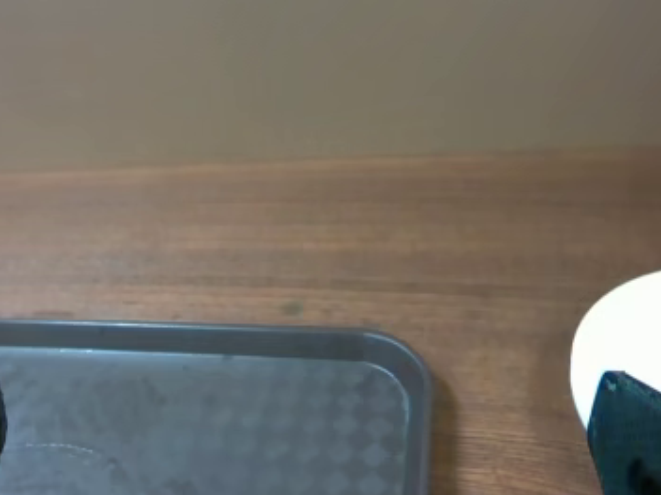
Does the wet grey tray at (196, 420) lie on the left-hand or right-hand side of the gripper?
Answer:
left
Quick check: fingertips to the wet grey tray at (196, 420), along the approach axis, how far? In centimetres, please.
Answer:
18.4 centimeters
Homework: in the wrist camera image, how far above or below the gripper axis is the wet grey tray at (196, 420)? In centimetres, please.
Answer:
down: 19.8 centimeters
